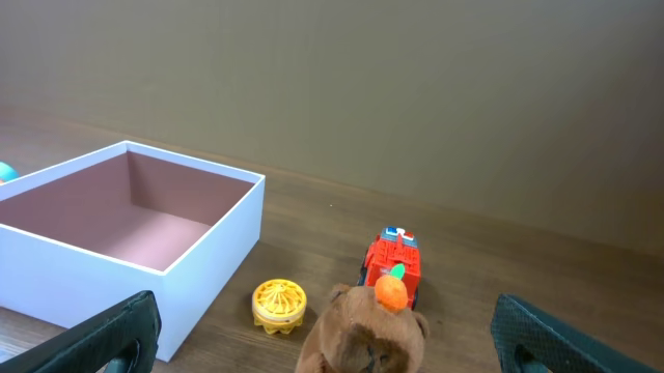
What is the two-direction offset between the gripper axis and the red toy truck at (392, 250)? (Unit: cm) right 6.4 centimetres, then down 13.4 centimetres
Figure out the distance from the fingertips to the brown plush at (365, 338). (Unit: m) approximately 0.105 metres
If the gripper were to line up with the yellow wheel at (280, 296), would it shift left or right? left
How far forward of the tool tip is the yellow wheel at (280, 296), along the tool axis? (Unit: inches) approximately 6.9 inches
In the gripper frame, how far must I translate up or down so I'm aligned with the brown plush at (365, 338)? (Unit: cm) down 8.3 centimetres
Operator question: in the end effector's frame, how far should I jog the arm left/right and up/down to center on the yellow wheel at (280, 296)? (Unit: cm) left 4.7 centimetres, then down 16.0 centimetres
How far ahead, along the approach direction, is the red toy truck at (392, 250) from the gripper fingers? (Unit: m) approximately 0.216 metres
